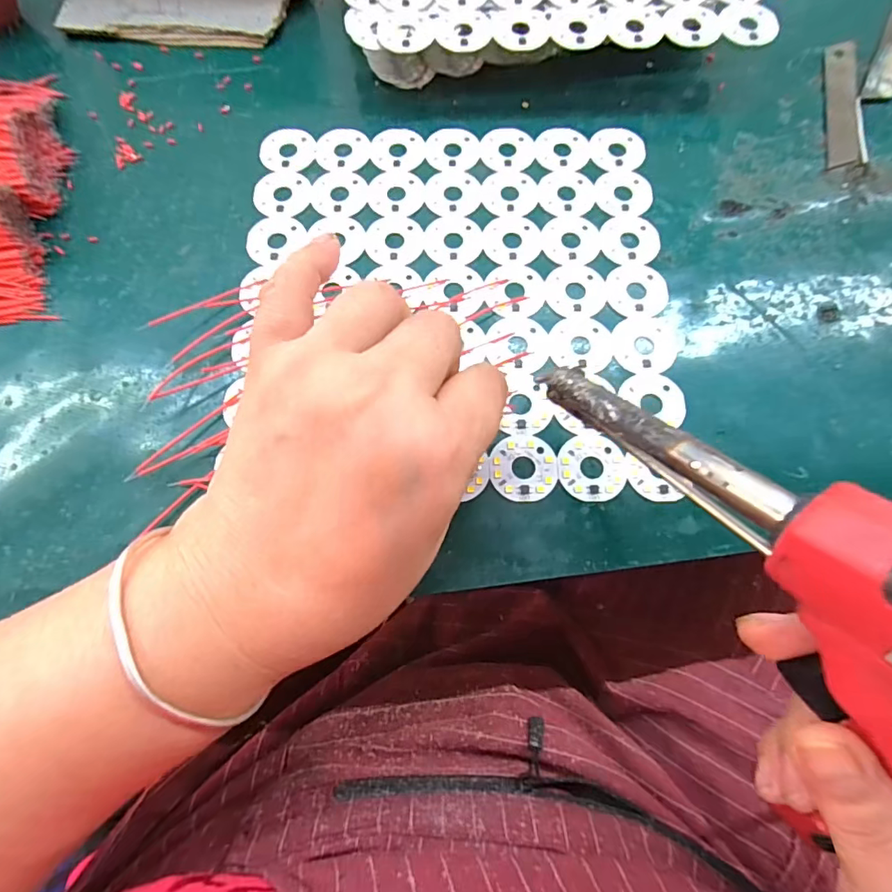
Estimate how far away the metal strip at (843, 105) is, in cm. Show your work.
Edges: (835, 44), (849, 168)
Actual size ≈ 7.2 cm
Size in the image = sqrt((849 - 835)^2 + (168 - 44)^2) = 125 px
Focal length ≈ 500 px
Distance = focal length * actual size / size in the image = 500 * 7.2 / 125 = 28.8 cm
